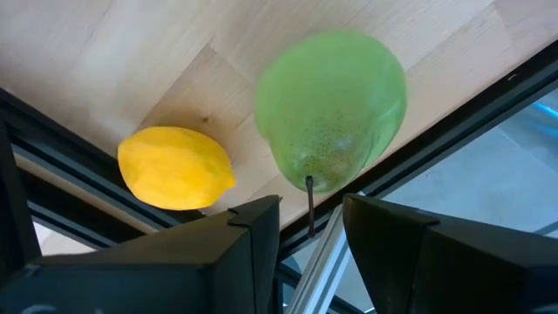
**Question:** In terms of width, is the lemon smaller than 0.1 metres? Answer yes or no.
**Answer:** yes

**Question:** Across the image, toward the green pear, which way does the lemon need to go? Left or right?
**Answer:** right

